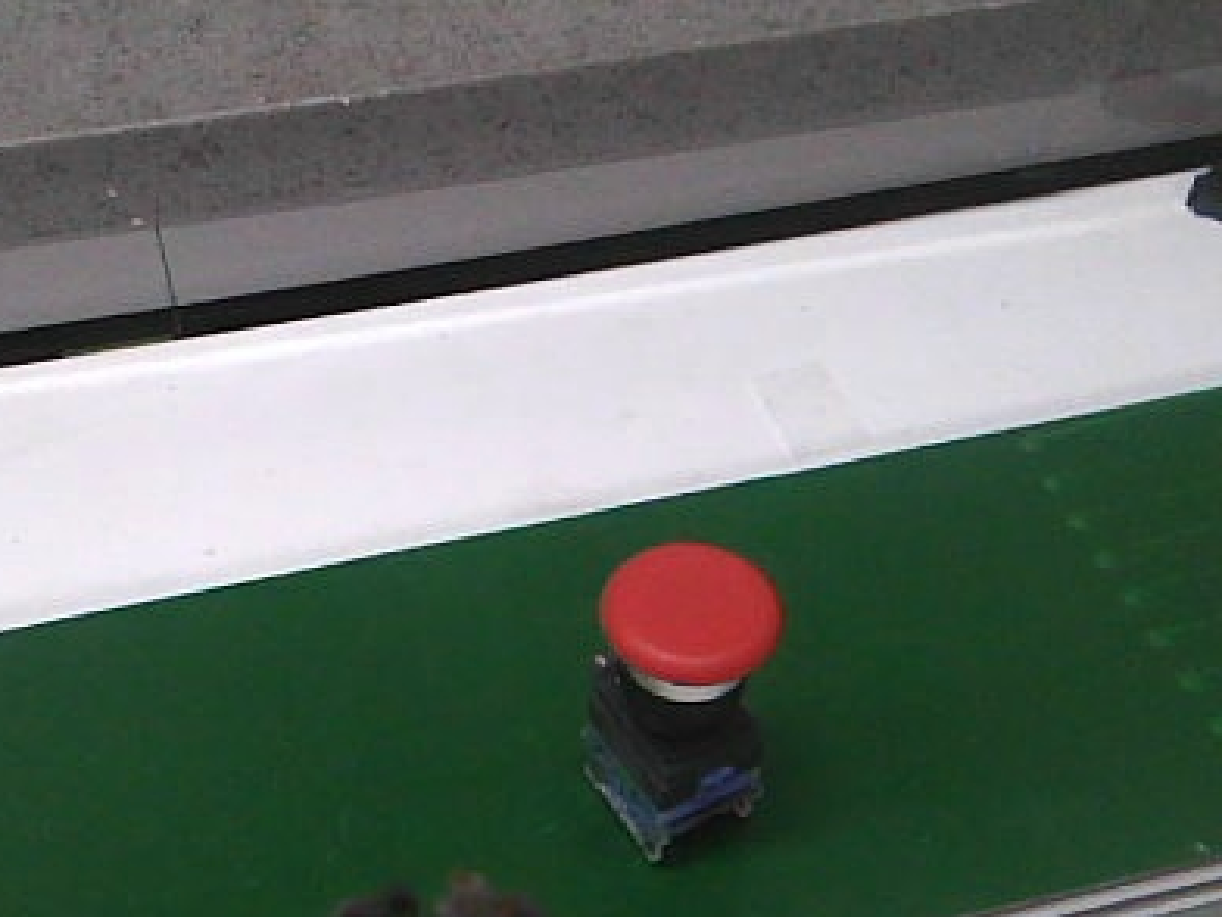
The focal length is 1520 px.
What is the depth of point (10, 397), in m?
0.582
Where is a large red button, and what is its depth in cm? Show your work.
Location: (693, 616)
Endpoints: (600, 614), (784, 614)
Apparent size = 784 - 600 = 184 px
Real size ≈ 3.8 cm
Distance from the camera = focal length * real size / apparent size = 1520 * 3.8 / 184 = 31.4 cm
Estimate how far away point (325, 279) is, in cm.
60.2
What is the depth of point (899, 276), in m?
0.603
